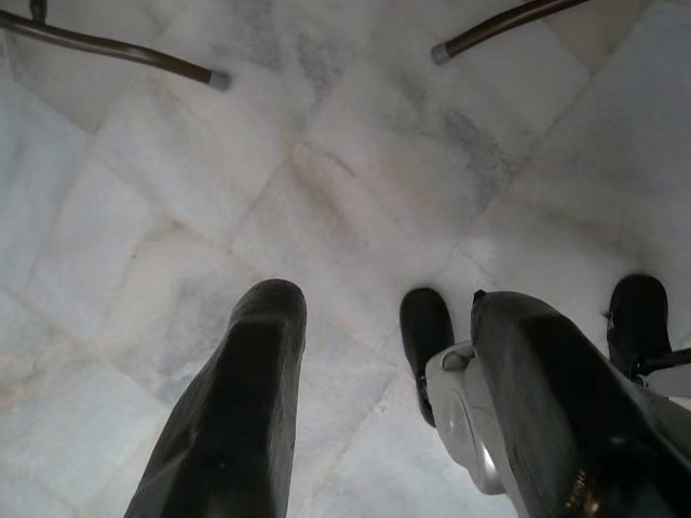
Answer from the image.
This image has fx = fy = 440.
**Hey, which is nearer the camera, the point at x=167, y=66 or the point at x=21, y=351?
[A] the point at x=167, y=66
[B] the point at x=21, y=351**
[A]

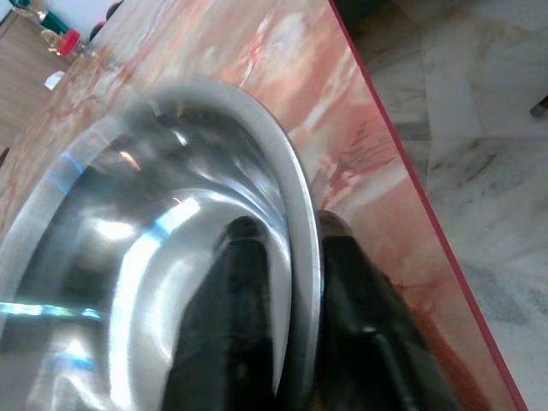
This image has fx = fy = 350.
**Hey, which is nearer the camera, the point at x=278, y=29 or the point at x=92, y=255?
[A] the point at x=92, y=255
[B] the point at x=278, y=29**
[A]

